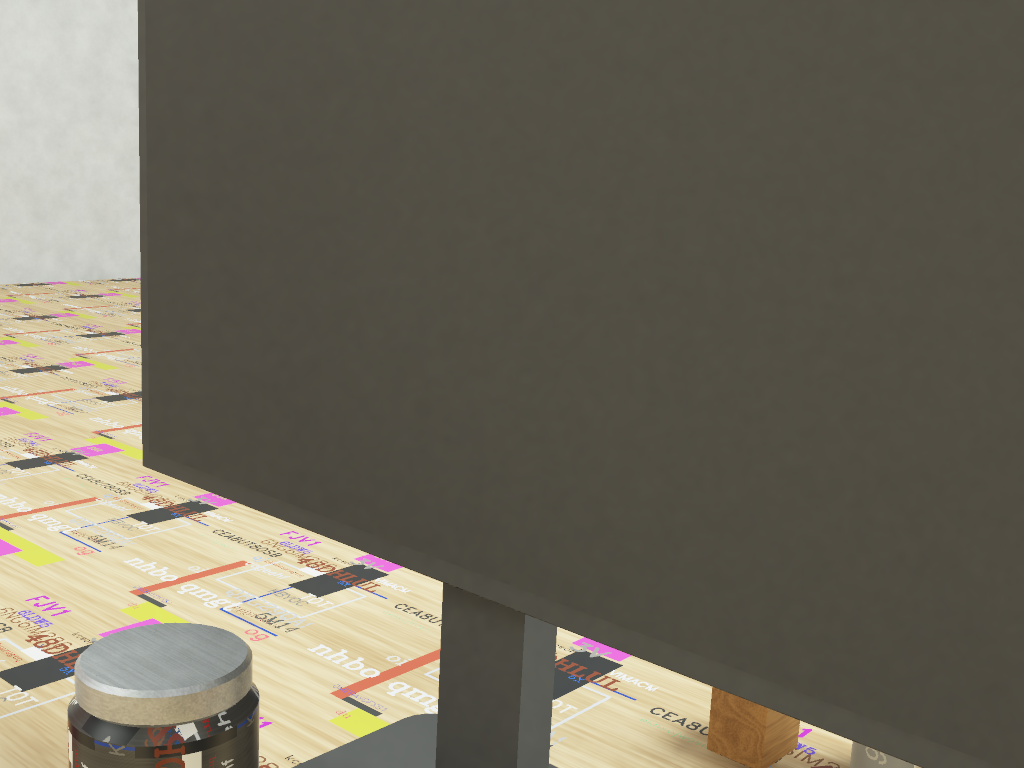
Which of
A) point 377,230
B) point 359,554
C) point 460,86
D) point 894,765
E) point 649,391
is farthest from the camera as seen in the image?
point 359,554

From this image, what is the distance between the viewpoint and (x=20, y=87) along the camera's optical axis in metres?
2.630

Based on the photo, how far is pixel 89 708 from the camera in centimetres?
44.3

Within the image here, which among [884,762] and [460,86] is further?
[884,762]

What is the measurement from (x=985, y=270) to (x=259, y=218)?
39.3 centimetres

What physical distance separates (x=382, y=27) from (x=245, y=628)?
47.0cm

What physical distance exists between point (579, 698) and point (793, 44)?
47.8 centimetres

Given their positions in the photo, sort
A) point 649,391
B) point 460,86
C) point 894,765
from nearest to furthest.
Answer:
point 649,391, point 460,86, point 894,765

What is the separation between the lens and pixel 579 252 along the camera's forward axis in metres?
0.494

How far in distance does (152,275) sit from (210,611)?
0.284 meters

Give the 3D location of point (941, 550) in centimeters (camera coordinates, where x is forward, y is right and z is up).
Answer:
(40.3, 14.8, -5.8)

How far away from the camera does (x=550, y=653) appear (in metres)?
0.572

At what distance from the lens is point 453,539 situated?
56.4 centimetres

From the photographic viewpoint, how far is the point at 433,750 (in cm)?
66.6

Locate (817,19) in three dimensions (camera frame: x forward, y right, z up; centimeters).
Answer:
(41.2, 10.8, 12.9)

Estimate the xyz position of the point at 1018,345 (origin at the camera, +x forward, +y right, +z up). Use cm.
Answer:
(37.8, 16.4, 1.2)

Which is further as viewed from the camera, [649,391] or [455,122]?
[455,122]

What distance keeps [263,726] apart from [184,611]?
0.194 m

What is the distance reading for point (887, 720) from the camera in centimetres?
42.3

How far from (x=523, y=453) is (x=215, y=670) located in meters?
0.162

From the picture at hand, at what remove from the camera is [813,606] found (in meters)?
0.438

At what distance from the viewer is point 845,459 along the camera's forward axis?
16.66 inches

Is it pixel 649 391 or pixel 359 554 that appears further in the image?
pixel 359 554
